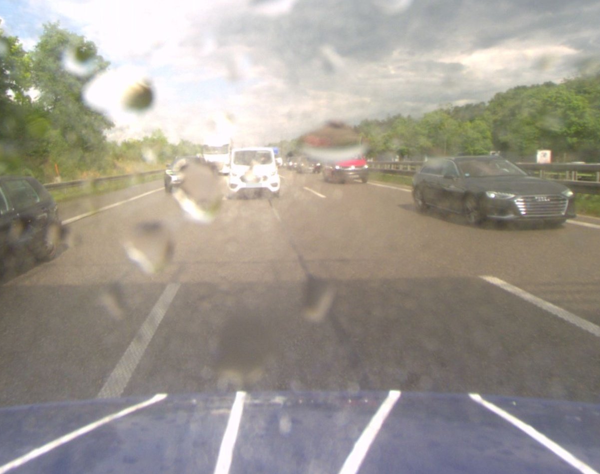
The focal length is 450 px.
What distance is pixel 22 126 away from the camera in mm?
24683

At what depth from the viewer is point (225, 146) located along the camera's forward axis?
4293 cm

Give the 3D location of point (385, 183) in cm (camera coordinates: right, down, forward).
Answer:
(444, -304, 2554)

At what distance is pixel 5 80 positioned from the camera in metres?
21.7

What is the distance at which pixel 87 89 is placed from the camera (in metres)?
33.2

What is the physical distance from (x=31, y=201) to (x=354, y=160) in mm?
21044

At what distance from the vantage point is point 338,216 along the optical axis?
1265 cm

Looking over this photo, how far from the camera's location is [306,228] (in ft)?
34.9

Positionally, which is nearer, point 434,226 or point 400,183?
point 434,226

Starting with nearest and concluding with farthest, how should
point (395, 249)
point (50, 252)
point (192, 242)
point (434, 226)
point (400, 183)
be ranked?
point (50, 252)
point (395, 249)
point (192, 242)
point (434, 226)
point (400, 183)

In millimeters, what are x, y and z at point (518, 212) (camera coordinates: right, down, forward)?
(4208, -564, 9625)

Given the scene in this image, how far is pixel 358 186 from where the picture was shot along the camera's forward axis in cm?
2343

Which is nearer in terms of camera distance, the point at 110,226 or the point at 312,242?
the point at 312,242

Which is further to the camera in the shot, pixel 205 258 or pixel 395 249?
pixel 395 249

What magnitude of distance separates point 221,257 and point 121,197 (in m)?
14.5

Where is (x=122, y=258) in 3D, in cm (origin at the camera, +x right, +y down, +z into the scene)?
(-314, 37, 771)

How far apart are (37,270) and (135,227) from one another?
4546 mm

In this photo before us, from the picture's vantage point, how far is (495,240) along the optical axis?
30.0 ft

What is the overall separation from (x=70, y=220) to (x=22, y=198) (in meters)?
7.06

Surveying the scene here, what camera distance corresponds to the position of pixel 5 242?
5456mm

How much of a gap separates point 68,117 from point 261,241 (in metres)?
27.7

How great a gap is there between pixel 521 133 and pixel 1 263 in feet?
238

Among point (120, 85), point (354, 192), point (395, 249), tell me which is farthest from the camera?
point (120, 85)
